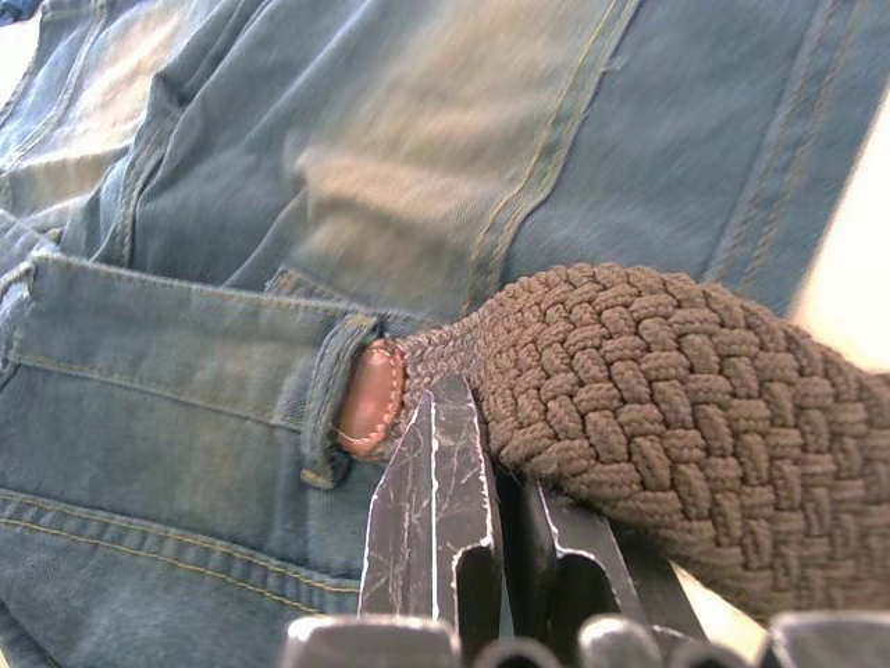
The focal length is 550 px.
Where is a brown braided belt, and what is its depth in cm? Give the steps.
Position in the image: (650, 393)
Endpoints: (618, 519), (740, 299)
Apparent span = sqrt((740 - 618)^2 + (519 - 299)^2) = 252 px
Real span ≈ 3.0 cm
Distance = focal length * real span / apparent span = 550 * 3.0 / 252 = 6.5 cm
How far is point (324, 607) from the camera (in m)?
0.140
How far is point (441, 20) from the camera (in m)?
0.217
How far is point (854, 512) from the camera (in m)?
0.058
